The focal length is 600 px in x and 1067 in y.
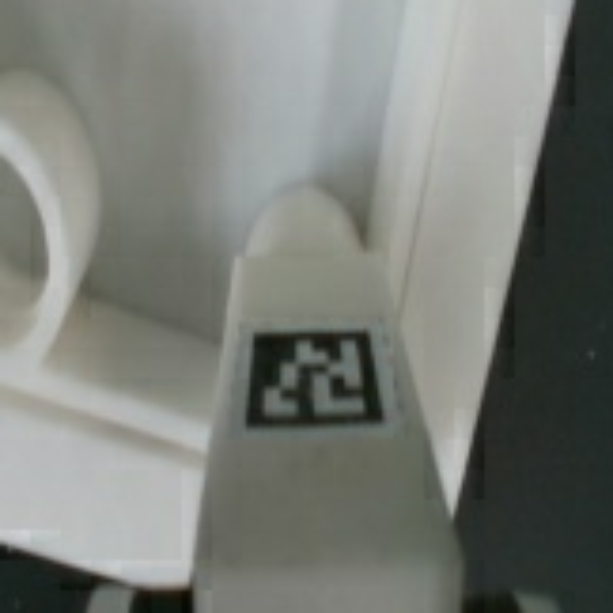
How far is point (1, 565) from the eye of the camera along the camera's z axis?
169mm

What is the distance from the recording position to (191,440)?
13.4 cm

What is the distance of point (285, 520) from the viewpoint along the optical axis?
68 millimetres

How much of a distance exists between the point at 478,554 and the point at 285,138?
0.295 feet

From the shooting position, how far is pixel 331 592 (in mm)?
65

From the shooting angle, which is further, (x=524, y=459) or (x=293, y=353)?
(x=524, y=459)

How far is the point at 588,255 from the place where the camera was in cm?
15.8

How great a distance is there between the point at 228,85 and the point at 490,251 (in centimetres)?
6.3

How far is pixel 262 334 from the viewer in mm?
91

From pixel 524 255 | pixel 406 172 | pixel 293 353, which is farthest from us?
pixel 524 255

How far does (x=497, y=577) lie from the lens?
179mm

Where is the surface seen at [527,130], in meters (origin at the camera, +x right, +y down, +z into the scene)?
(0.043, -0.019, 0.120)

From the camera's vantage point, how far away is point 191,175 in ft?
0.478

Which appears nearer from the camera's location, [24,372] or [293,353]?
[293,353]

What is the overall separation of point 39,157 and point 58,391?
3.0 cm

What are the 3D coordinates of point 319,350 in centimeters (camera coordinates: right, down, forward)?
(0.2, 0.4, 8.9)

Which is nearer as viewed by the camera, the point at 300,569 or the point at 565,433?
the point at 300,569

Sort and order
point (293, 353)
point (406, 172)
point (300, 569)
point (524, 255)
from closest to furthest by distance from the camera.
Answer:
point (300, 569) → point (293, 353) → point (406, 172) → point (524, 255)

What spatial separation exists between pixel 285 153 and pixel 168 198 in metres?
0.030

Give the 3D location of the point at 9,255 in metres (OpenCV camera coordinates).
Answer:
(-0.073, -0.007, 0.145)

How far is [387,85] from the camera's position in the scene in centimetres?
14.4

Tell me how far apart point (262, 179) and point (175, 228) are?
0.023m

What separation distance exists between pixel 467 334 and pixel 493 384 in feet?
0.132
